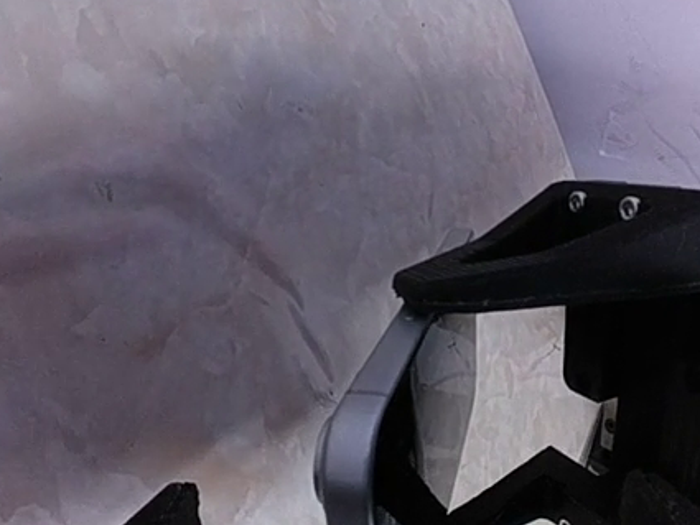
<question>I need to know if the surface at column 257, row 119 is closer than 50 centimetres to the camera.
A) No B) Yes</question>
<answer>B</answer>
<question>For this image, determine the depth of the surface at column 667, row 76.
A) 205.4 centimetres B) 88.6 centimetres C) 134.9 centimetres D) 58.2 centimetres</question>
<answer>D</answer>
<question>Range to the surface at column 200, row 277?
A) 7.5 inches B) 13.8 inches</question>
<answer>A</answer>
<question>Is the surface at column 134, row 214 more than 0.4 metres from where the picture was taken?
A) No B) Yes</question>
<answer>A</answer>
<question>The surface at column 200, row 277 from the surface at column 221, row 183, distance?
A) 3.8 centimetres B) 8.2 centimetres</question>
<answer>A</answer>
